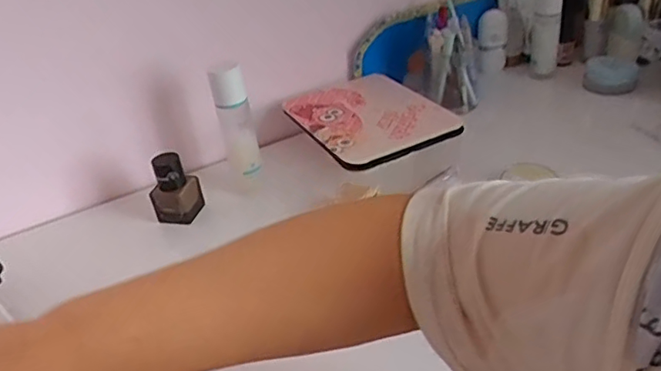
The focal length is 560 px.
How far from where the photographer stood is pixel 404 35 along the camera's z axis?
853 mm

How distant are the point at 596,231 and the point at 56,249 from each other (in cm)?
64.0

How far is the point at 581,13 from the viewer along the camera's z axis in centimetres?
100.3

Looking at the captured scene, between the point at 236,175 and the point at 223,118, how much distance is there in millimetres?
79

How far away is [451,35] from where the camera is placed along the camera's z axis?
0.810 metres

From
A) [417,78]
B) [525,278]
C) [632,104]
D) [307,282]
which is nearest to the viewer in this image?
[525,278]

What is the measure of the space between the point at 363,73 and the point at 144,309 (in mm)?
673

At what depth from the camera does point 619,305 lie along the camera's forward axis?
0.765 feet

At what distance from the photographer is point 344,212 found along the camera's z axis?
1.064 ft

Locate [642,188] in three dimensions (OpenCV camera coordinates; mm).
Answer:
(135, 2, 244)

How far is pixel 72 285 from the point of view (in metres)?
0.698

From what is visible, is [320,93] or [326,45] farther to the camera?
[326,45]

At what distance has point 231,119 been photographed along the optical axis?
2.285 feet

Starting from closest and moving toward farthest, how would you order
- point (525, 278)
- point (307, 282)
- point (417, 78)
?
point (525, 278) < point (307, 282) < point (417, 78)

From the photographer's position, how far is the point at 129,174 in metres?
0.782

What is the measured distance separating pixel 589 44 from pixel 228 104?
0.609 meters

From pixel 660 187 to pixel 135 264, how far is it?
62.1 cm

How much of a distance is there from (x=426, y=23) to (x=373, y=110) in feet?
0.664

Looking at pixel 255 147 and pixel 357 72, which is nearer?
pixel 255 147

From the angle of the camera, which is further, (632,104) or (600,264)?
(632,104)

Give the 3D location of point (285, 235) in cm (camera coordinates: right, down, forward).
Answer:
(-2.5, 2.8, 31.3)

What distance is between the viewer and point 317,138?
723 millimetres

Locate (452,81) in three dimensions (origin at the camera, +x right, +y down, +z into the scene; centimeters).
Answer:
(18.5, -15.8, 85.5)
